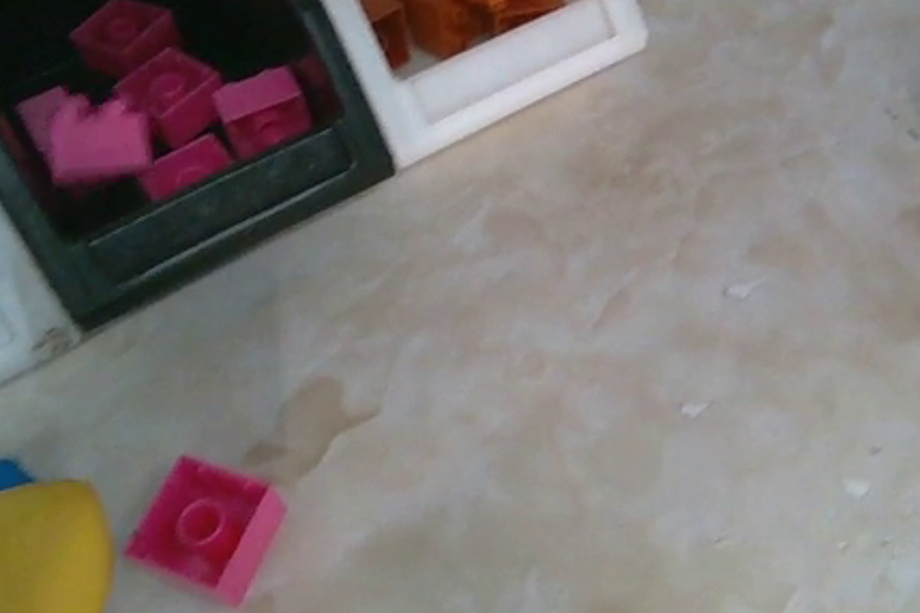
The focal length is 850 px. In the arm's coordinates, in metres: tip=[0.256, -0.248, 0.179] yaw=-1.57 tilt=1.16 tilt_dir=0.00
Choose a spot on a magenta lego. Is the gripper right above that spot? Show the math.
Magenta lego: pixel (206, 524)
Spot straight below the gripper: below the picture
Gap right in the picture ~ -0.091 m
Gap up in the picture ~ 0.056 m
Picture right, in the arm's axes = (cos(yaw), sin(yaw)) = (cos(-1.57), sin(-1.57)) = (0.001, -1.000)
Picture up, in the arm's axes = (-sin(yaw), cos(yaw)) = (1.000, 0.001)
Move = gap right * picture right + gap up * picture up = -0.091 * (0.001, -1.000) + 0.056 * (1.000, 0.001) = (0.056, 0.091) m
Goal = tip + move = (0.256, -0.248) + (0.056, 0.091) = (0.312, -0.157) m
Distance to move = sqrt(0.056**2 + 0.091**2) = 0.107 m
Lined up (within 0.02 m)? 0.107 >= 0.02, so no
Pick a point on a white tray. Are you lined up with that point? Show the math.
White tray: pixel (554, 56)
Spot straight below the gripper: below the picture
Gap right in the picture ~ 0.013 m
Gap up in the picture ~ 0.233 m
Picture right, in the arm's axes = (cos(yaw), sin(yaw)) = (cos(-1.57), sin(-1.57)) = (0.001, -1.000)
Picture up, in the arm's axes = (-sin(yaw), cos(yaw)) = (1.000, 0.001)
Move = gap right * picture right + gap up * picture up = 0.013 * (0.001, -1.000) + 0.233 * (1.000, 0.001) = (0.233, -0.013) m
Goal = tip + move = (0.256, -0.248) + (0.233, -0.013) = (0.489, -0.261) m
Distance to move = sqrt(0.233**2 + (-0.013)**2) = 0.233 m
Lined up (within 0.02 m)? 0.233 >= 0.02, so no
